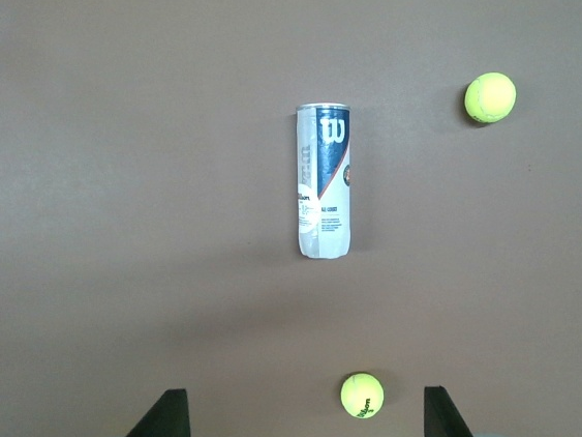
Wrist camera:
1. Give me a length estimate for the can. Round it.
0.21 metres
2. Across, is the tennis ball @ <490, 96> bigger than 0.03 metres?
yes
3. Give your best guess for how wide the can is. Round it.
0.07 metres
